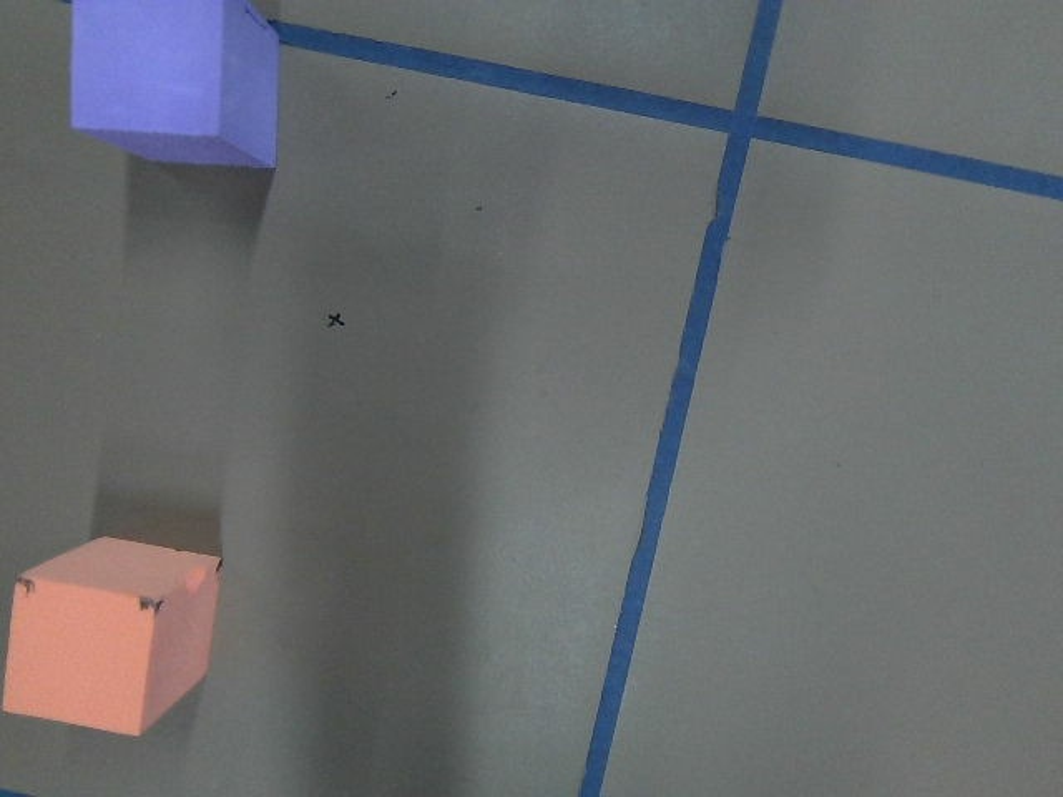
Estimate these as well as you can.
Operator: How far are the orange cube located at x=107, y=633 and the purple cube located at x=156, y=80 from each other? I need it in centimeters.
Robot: 22.2 cm
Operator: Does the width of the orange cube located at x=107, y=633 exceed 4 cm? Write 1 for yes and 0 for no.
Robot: 1
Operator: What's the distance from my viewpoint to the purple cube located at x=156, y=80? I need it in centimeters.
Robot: 29.6 cm
